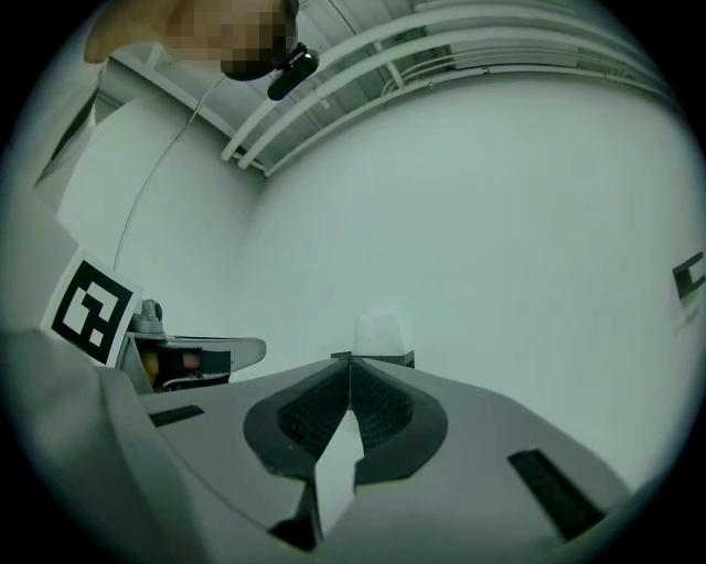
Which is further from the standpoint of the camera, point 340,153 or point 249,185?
point 249,185

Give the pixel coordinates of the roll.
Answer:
(380, 329)

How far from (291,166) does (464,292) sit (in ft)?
4.90

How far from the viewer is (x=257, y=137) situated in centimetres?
107.9

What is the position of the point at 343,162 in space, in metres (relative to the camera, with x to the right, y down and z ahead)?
(-0.056, -0.648, 0.808)

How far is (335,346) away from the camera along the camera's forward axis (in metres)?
0.48

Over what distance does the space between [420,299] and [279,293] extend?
0.58 metres

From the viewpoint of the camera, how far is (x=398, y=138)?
0.66 metres

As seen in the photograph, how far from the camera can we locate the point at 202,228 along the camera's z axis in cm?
89.1

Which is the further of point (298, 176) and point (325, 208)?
point (298, 176)

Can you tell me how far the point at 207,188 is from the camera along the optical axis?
3.072 feet

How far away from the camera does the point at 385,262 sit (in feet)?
1.61

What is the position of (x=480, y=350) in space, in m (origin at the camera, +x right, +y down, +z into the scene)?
(0.277, 0.156, 0.299)

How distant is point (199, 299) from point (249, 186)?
3.610ft

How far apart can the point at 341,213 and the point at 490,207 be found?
0.53 metres

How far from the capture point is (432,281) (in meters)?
0.40

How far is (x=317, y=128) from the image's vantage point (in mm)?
1182

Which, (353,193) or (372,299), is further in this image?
(353,193)
